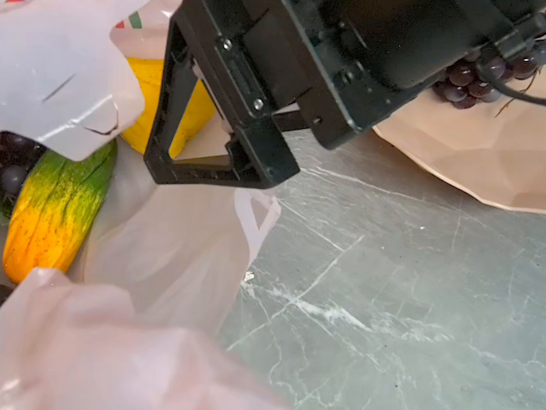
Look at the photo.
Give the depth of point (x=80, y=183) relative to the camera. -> I'd say 0.262 m.
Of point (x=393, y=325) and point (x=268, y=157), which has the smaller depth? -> That would be point (x=268, y=157).
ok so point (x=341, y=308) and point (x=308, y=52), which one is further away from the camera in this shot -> I think point (x=341, y=308).
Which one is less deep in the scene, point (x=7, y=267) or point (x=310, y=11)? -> Point (x=310, y=11), by the look of it.
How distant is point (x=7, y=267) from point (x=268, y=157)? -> Looks like 0.181 m.
